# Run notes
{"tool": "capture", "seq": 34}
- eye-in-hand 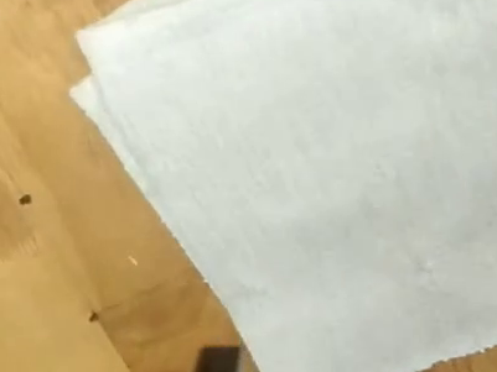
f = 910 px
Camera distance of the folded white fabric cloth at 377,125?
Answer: roughly 40.0 cm
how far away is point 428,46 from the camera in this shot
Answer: roughly 38.7 cm
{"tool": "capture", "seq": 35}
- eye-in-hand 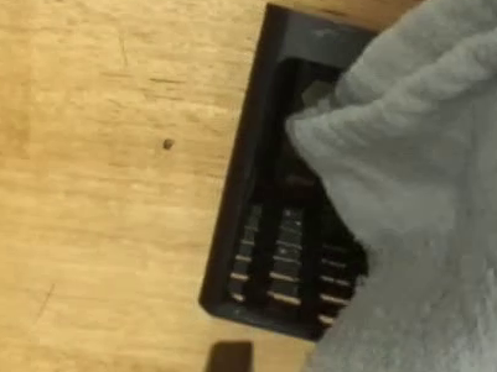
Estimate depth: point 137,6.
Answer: roughly 34.6 cm
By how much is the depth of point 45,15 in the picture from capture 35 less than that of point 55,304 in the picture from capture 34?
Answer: 9.7 cm
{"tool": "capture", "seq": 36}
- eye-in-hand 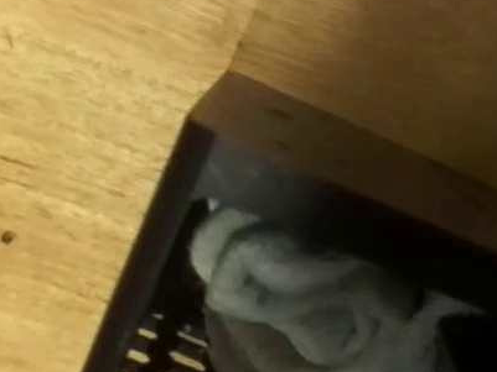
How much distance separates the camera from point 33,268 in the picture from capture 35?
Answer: roughly 37.1 cm
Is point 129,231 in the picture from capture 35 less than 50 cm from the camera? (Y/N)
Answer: Y
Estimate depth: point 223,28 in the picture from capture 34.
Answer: roughly 39.2 cm
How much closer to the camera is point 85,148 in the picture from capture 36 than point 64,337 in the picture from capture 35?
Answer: 9.2 cm
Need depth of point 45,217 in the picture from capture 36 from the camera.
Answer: roughly 28.8 cm
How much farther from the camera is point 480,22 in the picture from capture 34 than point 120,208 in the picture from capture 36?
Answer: 9.4 cm
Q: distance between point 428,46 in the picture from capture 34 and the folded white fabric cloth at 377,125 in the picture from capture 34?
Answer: roughly 4.0 cm
